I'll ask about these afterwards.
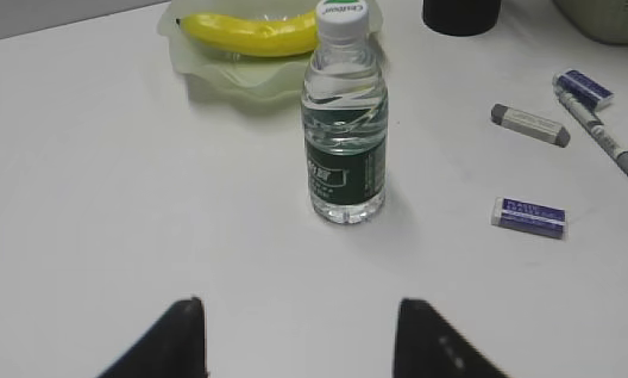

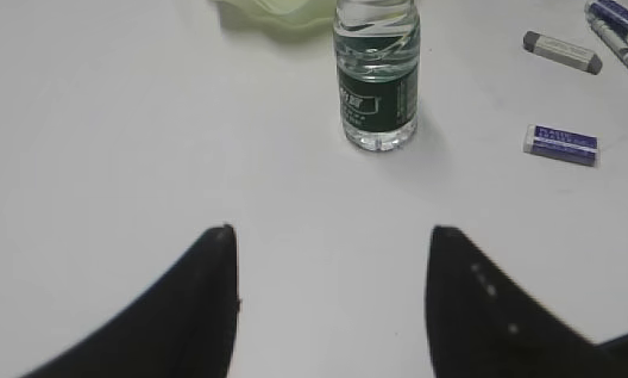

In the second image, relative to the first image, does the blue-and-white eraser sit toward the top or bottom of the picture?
Top.
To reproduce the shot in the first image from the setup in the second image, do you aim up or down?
Up.
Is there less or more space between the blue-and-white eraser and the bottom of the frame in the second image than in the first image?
More.
